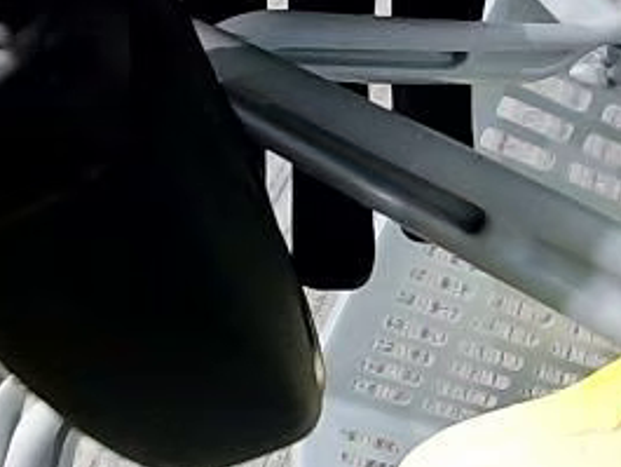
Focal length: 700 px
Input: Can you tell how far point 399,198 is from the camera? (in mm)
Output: Around 84 mm.
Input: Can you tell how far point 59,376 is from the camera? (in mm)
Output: Around 64 mm.
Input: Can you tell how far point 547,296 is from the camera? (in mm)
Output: Around 84 mm.
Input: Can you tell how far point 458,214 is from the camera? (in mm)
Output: Around 83 mm.
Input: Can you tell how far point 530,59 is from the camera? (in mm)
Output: Around 118 mm.
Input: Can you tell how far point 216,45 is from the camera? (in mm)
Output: Around 85 mm.
